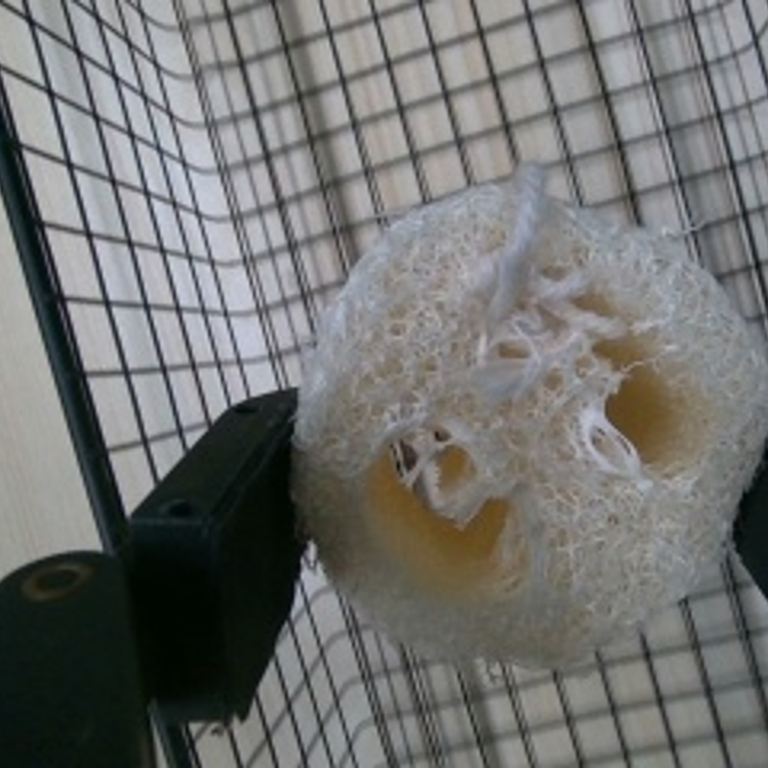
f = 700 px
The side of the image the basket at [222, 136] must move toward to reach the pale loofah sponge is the right.
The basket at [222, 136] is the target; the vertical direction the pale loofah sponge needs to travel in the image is up.
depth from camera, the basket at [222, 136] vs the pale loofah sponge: farther
